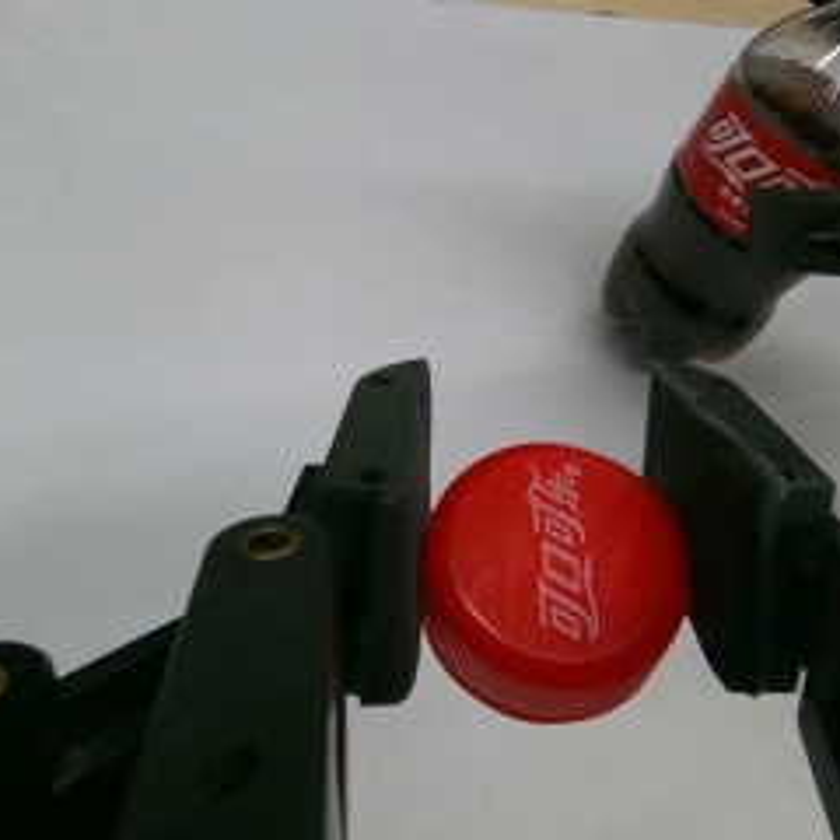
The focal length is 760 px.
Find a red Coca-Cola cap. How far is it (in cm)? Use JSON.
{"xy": [554, 582], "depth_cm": 8.6}
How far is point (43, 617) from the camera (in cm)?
18.8
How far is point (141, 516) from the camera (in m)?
0.208
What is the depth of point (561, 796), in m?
0.216
